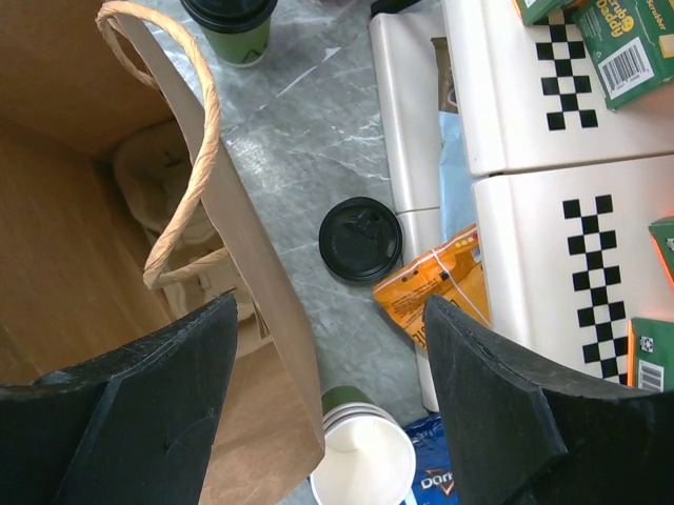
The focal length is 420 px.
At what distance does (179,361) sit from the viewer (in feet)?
0.315

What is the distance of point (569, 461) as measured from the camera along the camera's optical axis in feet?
0.187

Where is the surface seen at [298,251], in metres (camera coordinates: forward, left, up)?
(0.478, 0.053, -0.002)

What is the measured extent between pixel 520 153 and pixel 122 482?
10.73 inches

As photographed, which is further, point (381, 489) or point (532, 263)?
point (381, 489)

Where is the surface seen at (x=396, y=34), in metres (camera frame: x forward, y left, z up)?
(0.472, -0.059, 0.248)

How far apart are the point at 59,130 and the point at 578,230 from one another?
405mm

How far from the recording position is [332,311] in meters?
0.481

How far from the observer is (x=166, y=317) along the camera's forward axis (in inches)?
16.75

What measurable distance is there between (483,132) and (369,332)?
284mm

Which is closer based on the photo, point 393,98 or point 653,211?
point 653,211

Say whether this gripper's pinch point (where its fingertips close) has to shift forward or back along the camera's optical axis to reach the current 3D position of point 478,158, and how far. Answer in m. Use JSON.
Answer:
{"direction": "forward", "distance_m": 0.126}

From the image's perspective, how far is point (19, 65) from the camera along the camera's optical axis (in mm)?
246

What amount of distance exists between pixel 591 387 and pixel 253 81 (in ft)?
1.599

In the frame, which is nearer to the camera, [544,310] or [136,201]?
[544,310]

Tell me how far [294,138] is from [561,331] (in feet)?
1.129

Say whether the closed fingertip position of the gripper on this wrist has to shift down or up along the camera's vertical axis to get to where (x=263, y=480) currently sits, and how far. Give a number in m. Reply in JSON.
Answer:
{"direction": "down", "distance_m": 0.084}

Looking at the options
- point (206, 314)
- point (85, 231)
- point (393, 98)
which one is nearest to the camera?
point (206, 314)

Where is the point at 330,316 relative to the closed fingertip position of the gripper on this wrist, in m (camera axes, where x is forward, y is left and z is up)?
(0.332, 0.012, -0.058)

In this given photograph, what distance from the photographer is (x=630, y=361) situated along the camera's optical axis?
28.0cm

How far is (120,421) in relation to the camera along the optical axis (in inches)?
2.83

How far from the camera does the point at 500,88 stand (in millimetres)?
271

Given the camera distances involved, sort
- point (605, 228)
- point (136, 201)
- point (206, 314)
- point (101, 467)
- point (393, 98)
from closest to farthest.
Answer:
point (101, 467) → point (206, 314) → point (605, 228) → point (136, 201) → point (393, 98)

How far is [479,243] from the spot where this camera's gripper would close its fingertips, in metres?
0.169

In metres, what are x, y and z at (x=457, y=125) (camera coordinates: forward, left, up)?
(0.448, -0.122, 0.135)

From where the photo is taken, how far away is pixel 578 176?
0.908 feet

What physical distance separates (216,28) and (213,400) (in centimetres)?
35.7
